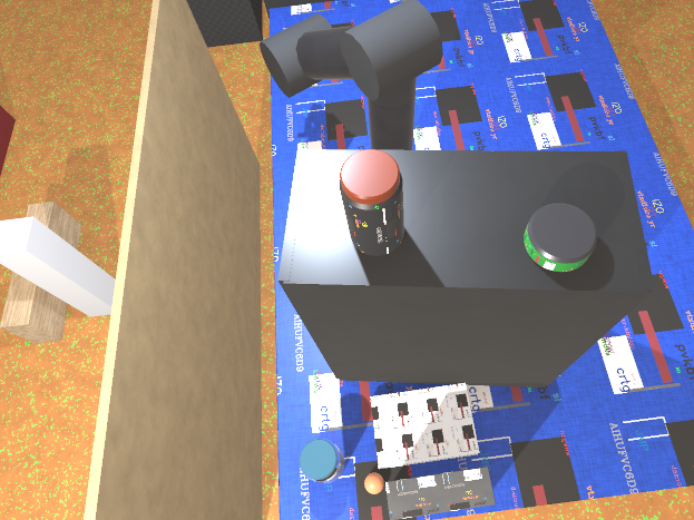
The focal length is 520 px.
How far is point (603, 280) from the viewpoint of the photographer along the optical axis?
63.7 cm

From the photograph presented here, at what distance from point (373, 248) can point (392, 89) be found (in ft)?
0.907

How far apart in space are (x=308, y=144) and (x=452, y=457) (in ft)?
2.982

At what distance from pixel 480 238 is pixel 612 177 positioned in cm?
20.8

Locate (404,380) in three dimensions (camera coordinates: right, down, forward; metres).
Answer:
(0.130, 0.265, 1.169)

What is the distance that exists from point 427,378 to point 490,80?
924 millimetres

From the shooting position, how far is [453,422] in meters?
1.114

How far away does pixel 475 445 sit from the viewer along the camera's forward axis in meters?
1.090

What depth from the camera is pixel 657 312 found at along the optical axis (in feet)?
3.895

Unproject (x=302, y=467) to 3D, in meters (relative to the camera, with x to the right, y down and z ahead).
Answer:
(-0.083, 0.396, 1.037)

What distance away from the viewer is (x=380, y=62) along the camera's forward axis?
0.735m

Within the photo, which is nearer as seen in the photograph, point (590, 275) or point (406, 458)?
point (590, 275)

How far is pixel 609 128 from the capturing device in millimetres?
1413

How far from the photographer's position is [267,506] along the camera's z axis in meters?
1.951

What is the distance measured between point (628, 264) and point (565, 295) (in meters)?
0.088

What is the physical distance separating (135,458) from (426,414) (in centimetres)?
59.2

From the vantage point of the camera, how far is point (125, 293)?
112.6 cm

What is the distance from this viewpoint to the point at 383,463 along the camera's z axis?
1.098m

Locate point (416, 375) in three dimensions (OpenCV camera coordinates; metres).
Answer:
(0.149, 0.245, 1.122)
